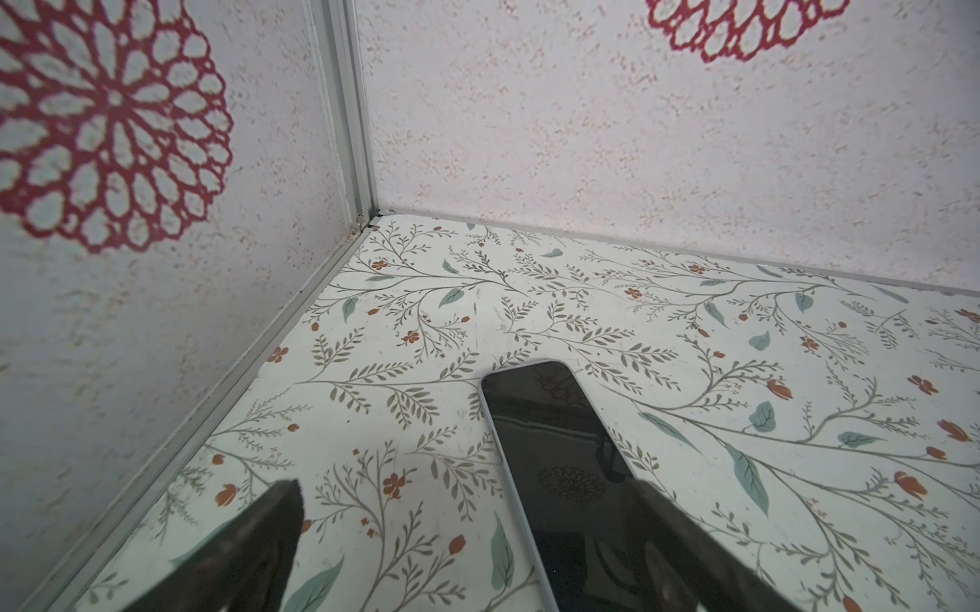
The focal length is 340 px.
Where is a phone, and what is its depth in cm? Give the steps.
Location: (566, 468)
Endpoints: (521, 506), (629, 471)
Apparent span = sqrt((629 - 521)**2 + (506 - 471)**2) = 114 px
Actual span ~ 6.6 cm
Distance from the camera = focal length * actual span / apparent span = 340 * 6.6 / 114 = 19.7 cm
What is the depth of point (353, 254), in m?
0.371
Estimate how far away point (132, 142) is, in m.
0.227
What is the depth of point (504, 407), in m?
0.227
